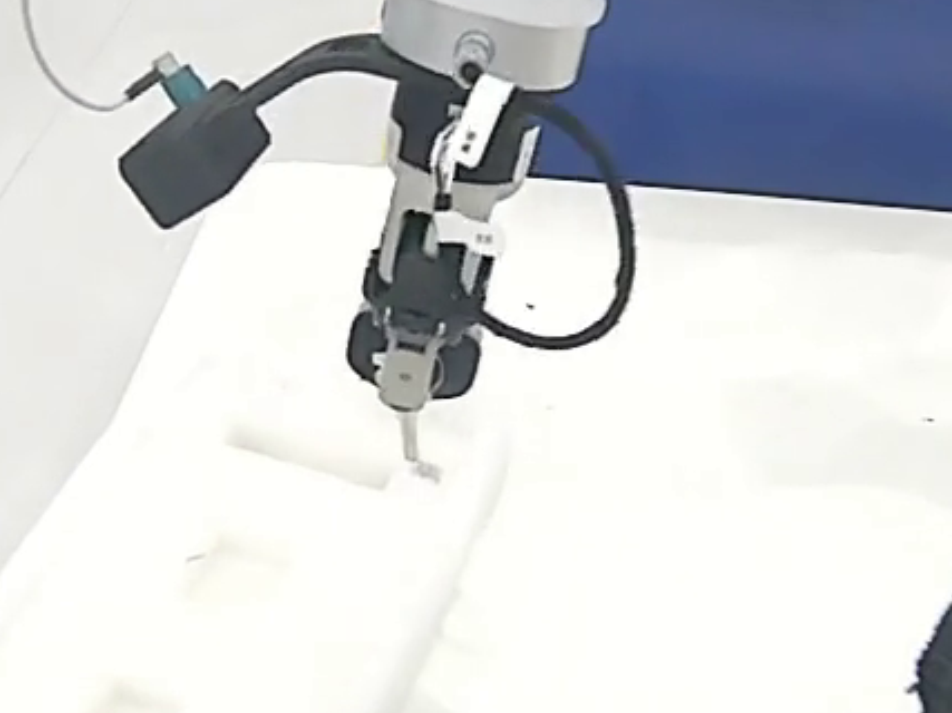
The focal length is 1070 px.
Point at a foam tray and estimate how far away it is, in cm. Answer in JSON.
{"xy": [239, 680], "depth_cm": 48.5}
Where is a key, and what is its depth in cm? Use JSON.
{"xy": [413, 444], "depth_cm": 57.6}
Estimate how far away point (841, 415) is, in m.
0.638
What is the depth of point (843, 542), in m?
0.577
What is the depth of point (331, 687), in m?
0.479
